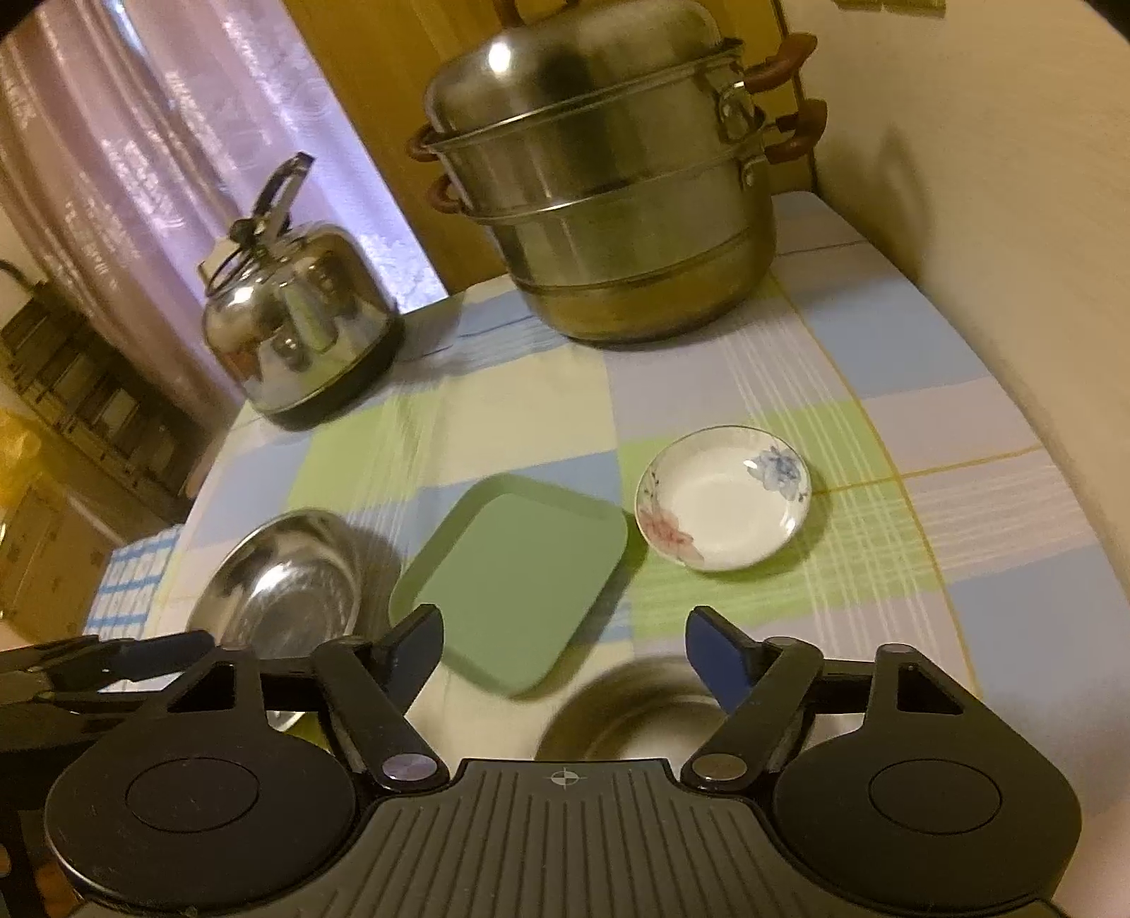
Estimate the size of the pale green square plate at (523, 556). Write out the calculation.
Physical span: about 13.7 cm
Opposite edges: (448, 664), (565, 488)
Span in the image = sqrt((565 - 448)^2 + (664 - 488)^2) = 211 px
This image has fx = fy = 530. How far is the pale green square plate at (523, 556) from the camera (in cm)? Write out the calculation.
Depth = focal length * physical span / span in the image = 530 * 13.7 / 211 = 34.4 cm
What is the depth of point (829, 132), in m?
0.431
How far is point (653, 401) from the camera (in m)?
0.395
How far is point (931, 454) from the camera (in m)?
0.274
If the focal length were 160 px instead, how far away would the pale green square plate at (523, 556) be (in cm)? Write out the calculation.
Depth = focal length * physical span / span in the image = 160 * 13.7 / 211 = 10.4 cm
